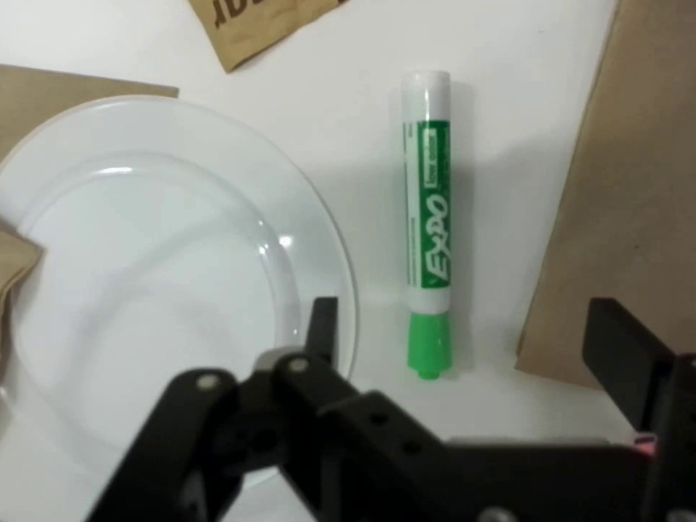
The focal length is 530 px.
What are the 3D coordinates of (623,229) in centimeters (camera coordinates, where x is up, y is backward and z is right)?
(1.2, -20.2, 10.6)

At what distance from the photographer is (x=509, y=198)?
208mm

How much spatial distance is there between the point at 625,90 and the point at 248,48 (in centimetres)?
14.6

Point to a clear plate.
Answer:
[170, 291]

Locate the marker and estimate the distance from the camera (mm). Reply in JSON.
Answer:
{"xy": [428, 217], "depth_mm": 201}

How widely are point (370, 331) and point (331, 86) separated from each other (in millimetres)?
102

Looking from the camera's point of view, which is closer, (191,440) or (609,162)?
(191,440)

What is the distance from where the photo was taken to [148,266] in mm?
235

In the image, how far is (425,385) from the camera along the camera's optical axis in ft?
0.740

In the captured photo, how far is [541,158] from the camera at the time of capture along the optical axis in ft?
0.669

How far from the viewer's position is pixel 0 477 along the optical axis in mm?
273

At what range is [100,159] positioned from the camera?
9.14 inches

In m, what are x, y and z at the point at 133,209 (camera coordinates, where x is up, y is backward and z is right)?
(0.022, -0.232, -0.092)

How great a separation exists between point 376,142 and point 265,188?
0.163ft

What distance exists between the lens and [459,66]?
0.669ft

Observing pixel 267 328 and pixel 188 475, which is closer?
pixel 188 475

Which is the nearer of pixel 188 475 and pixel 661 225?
pixel 188 475

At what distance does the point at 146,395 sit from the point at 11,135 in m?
0.130

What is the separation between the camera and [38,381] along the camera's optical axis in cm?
25.4
